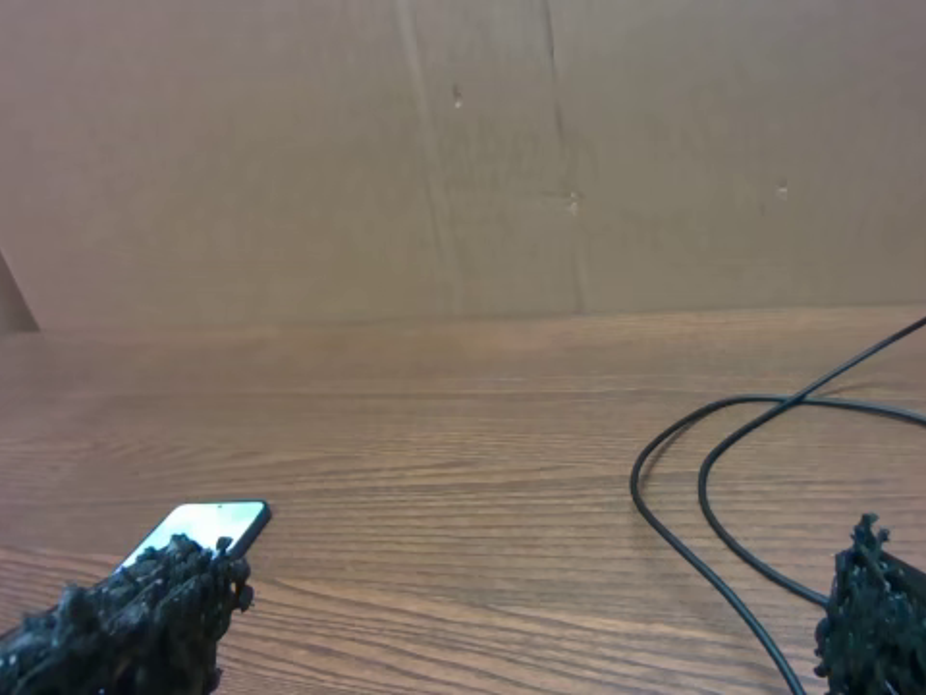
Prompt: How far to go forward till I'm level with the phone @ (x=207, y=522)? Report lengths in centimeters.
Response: 25.7 cm.

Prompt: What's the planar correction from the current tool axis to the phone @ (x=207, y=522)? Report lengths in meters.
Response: 0.222 m left, 0.211 m down.

